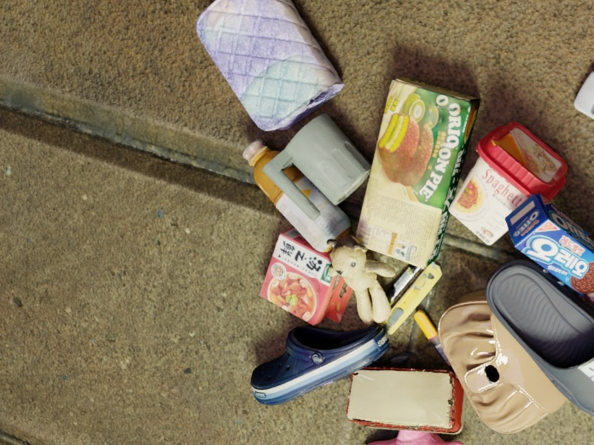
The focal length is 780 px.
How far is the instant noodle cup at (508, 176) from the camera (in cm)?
102.0
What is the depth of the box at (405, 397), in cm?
115.3
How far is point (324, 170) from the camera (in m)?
1.056
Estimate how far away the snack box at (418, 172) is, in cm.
107.6
